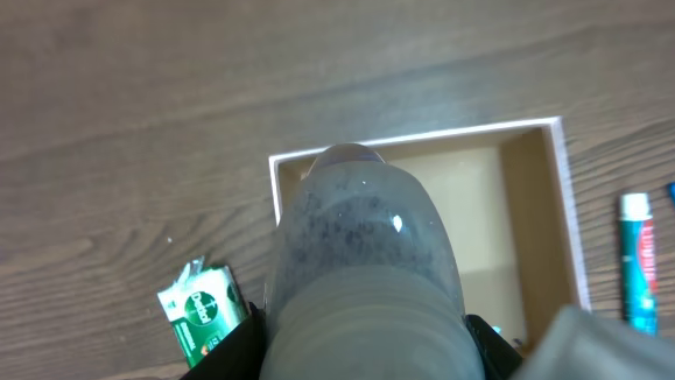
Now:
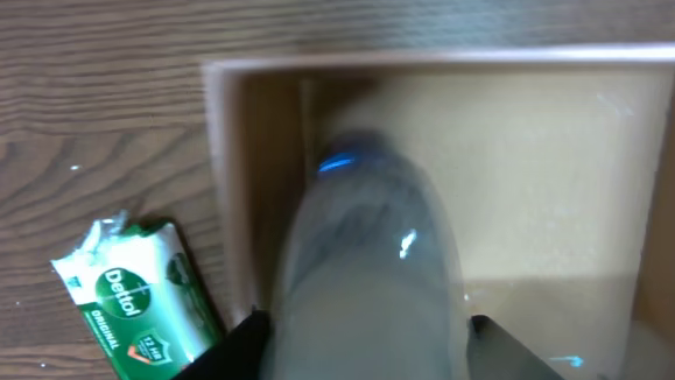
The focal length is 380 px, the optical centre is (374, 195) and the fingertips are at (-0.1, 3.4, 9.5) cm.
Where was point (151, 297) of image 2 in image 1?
[218, 309]
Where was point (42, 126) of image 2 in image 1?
[152, 218]
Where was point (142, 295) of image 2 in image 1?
[213, 308]
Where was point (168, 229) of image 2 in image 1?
[226, 269]
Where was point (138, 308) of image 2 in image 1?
[209, 317]
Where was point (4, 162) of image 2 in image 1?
[128, 243]
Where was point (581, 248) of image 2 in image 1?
[476, 252]
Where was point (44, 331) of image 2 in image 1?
[137, 359]
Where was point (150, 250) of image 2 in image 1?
[219, 277]
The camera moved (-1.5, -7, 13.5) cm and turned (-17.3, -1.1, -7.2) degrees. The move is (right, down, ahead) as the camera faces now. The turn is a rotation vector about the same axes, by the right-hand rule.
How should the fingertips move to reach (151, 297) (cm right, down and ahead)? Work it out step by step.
Same point in image 1: (218, 309)
Lens distortion: small
Without the rotation = (218, 309) rotated by (17.3, 1.1, 7.2) degrees = (226, 172)
Shift in y = 172 − 297 = -125 px
Pixels from centre = 172 − 195 = -23 px
Depth = (focal length × move down − pixels from centre × move ahead) ÷ shift = (380 × (-7) − (-23) × 13.5) ÷ (-125) = (-2660 − (-310.5)) ÷ (-125) = -2349.5 ÷ (-125) = 18.8 cm
Right of the camera ≈ -11.2 cm
Down from the camera ≈ 5.1 cm
From the fingertips = (right, down, depth) − fingertips = (-11.2, 5.1, 18.8) − (-0.1, 3.4, 9.5) = (-11.1, 1.7, 9.3) cm
Between the fingers? no
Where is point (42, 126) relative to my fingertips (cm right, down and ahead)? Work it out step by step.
Same point in image 1: (152, 218)
Lens distortion: small
Without the rotation = (152, 218) rotated by (17.3, 1.1, 7.2) degrees = (159, 73)
Shift in x = 159 − 42 = 117 px
Pixels from centre = 159 − 374 = -215 px
Depth = (focal length × move right − pixels from centre × move ahead) ÷ shift = (380 × (-1.5) − (-215) × 13.5) ÷ 117 = (-570 − (-2902.5)) ÷ 117 = 2332.5 ÷ 117 = 19.9 cm
Right of the camera ≈ -17.7 cm
Down from the camera ≈ -3.7 cm
From the fingertips = (right, down, depth) − fingertips = (-17.7, -3.7, 19.9) − (-0.1, 3.4, 9.5) = (-17.6, -7.1, 10.4) cm
Between the fingers? no
